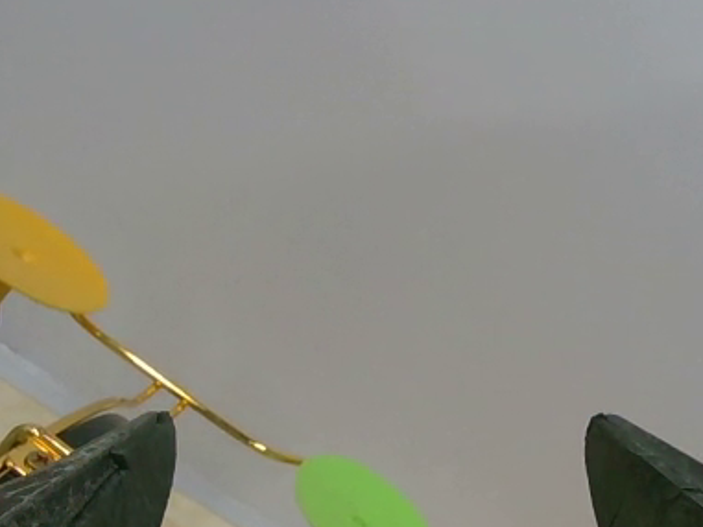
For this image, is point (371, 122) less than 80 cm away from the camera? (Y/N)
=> Y
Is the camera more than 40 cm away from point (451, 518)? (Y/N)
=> Y
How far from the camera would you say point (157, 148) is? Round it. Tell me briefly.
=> 61 cm, roughly.
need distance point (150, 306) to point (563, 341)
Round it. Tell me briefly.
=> 35 cm or so.
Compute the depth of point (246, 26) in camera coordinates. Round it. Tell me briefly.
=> 57 cm, roughly.
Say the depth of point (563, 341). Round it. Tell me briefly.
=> Estimated at 57 cm.
